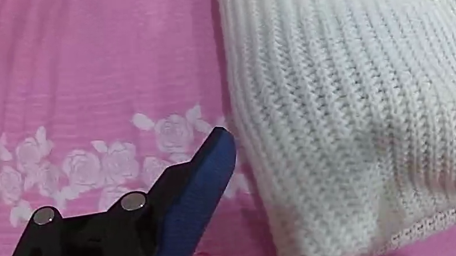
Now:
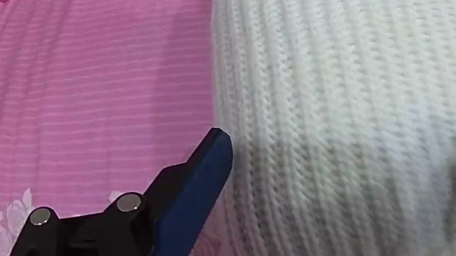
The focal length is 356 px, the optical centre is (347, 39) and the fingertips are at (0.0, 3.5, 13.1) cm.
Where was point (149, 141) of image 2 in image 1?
[155, 89]
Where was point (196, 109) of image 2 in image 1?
[199, 62]
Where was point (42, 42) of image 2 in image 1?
[49, 3]
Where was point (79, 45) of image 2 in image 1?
[87, 5]
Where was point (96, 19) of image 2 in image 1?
out of view
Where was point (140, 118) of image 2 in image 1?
[149, 67]
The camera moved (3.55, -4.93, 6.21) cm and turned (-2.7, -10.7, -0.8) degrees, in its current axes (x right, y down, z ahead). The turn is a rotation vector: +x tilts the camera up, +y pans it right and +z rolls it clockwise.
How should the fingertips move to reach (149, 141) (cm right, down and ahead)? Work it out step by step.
Same point in image 1: (155, 89)
Lens distortion: too large to triangulate
Depth ≈ 18.1 cm
Right of the camera ≈ -11.7 cm
Down from the camera ≈ 6.1 cm
Offset = (right, down, depth) - fingertips = (-11.7, 6.1, 18.1) - (0.0, 3.5, 13.1) = (-11.7, 2.6, 5.0) cm
Would the fingertips close on that exact spot? no
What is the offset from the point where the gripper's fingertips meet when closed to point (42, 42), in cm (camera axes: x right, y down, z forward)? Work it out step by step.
Same point in image 1: (49, 3)
Lens distortion: too large to triangulate
Depth ≈ 20.7 cm
Right of the camera ≈ -24.4 cm
Down from the camera ≈ 0.3 cm
Offset = (right, down, depth) - fingertips = (-24.4, 0.3, 20.7) - (0.0, 3.5, 13.1) = (-24.4, -3.2, 7.6) cm
Would the fingertips close on that exact spot? no
